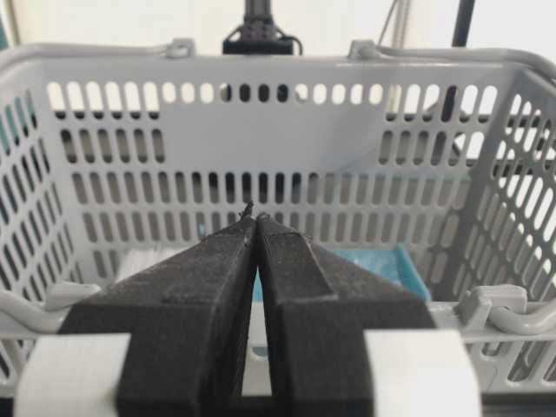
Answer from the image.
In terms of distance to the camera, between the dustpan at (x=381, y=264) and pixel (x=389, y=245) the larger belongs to pixel (x=389, y=245).
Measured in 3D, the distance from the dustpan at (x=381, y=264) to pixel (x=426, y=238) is 108 mm.
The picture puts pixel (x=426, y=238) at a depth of 575 mm.
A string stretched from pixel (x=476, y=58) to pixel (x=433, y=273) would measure 235 mm.
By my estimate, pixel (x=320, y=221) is 564 mm from the camera.
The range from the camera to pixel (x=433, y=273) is 592 mm.
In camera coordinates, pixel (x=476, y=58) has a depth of 463 mm.
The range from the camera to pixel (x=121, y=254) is 569 mm.
